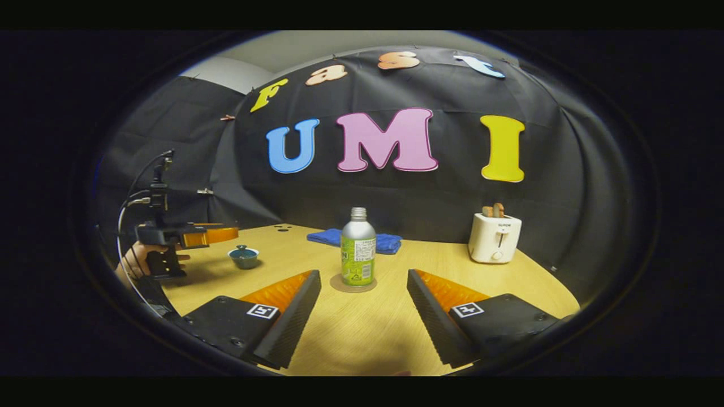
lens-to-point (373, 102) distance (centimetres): 52
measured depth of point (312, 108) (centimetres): 60
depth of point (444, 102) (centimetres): 43
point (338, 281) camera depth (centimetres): 32
